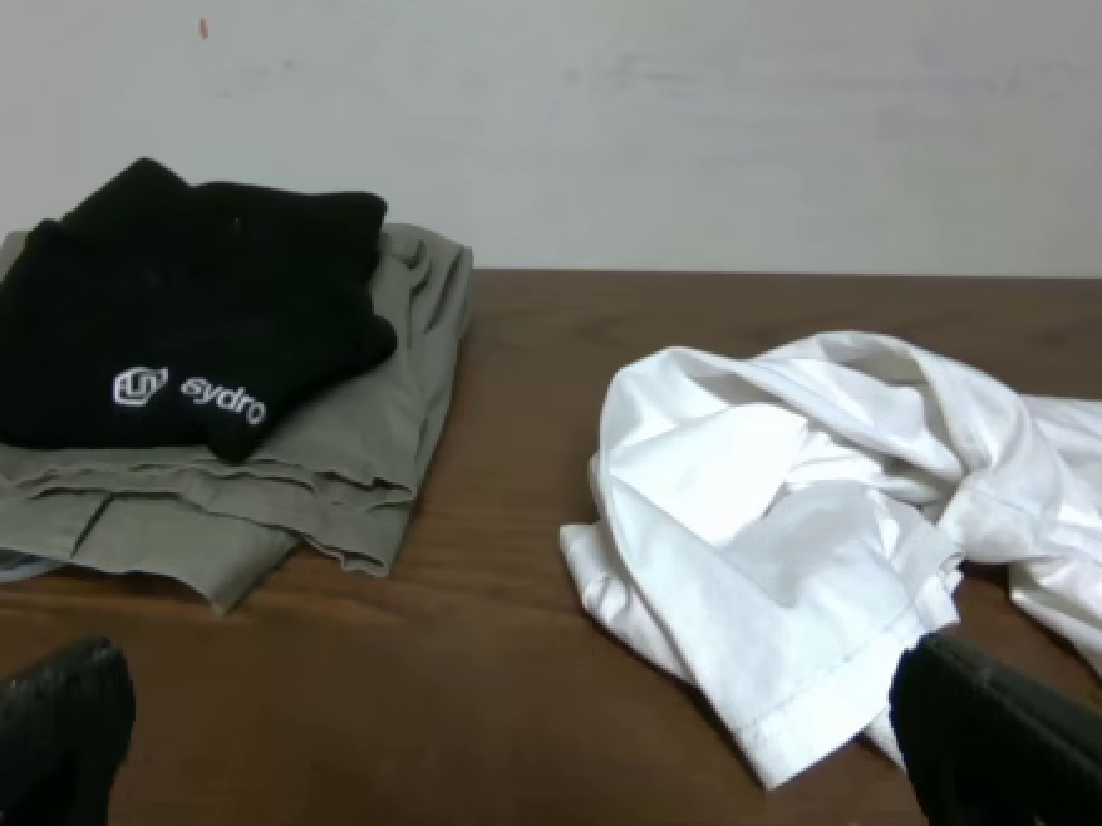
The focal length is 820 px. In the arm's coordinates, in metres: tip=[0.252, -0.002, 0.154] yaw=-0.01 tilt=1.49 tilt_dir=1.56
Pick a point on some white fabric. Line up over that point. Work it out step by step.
White fabric: pixel (832, 465)
Where the gripper would land: below the image
Offset right in the image ≈ 0.142 m
Offset up in the image ≈ 0.223 m
Image right, in the arm's axes = (cos(yaw), sin(yaw)) = (cos(-0.01), sin(-0.01)) = (1.000, -0.010)
Image up, in the arm's axes = (-sin(yaw), cos(yaw)) = (0.010, 1.000)
Move = offset right * image right + offset up * image up = 0.142 * (1.000, -0.010) + 0.223 * (0.010, 1.000) = (0.144, 0.222) m
Target = tip + move = (0.252, -0.002) + (0.144, 0.222) = (0.396, 0.220) m
Distance to move = sqrt(0.144^2 + 0.222^2) = 0.265 m
Lined up to begin with (within 0.02 m)? 0.265 >= 0.02, so no
